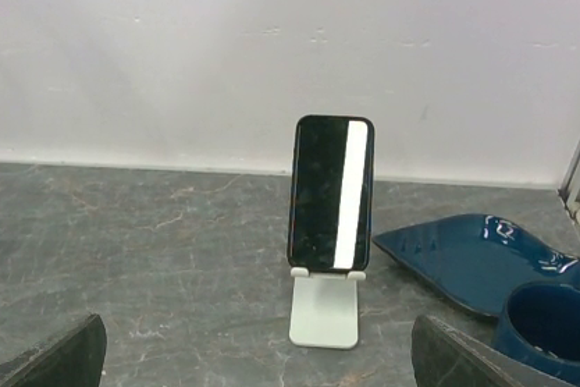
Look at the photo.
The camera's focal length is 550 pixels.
Operator: I need to line up with the white stand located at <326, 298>. How far sideways? Reply in plain English.
Robot: Relative to the jaws, the side-to-side position of the white stand is 0.069 m to the right.
Operator: my fingertips and the phone located at <328, 235>: how far apart? Reply in plain English.
Robot: The gap from the gripper tips to the phone located at <328, 235> is around 0.358 m.
Operator: How much farther forward along the gripper's axis is the white stand than the fingertips? Reply in plain English.
Robot: The approach-axis offset between the TCP and the white stand is 0.247 m.
Operator: how far do I still have to push forward to be even with the blue mug
Reply in plain English.
Robot: In the pointing direction, the distance still to close between the jaws and the blue mug is 0.177 m.
Operator: If the gripper were to line up with the blue mug, would it shift left or right? Reply in plain English.
Robot: For alignment with the blue mug, the direction of travel is right.
